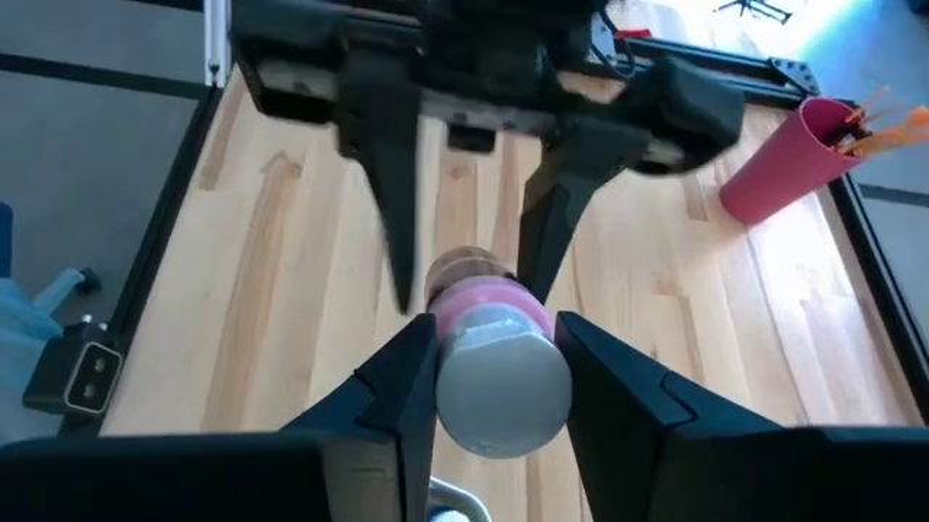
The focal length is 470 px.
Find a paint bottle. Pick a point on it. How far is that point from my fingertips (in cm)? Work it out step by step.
Where the fingertips would meet: at (508, 337), depth ≈ 10.9 cm
Paint bottle: at (504, 374), depth ≈ 8.9 cm
Forward = object depth − fingertip depth = 8.9 − 10.9 = -2.0 cm
Right of the fingertips ≈ -0.3 cm
Down from the fingertips ≈ 0.4 cm
Distance = √(forward² + right² + down²) = √((-2.0)² + (-0.3)² + 0.4²) = 2.1 cm
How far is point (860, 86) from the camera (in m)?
2.181
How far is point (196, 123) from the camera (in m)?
0.472
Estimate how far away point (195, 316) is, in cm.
38.6
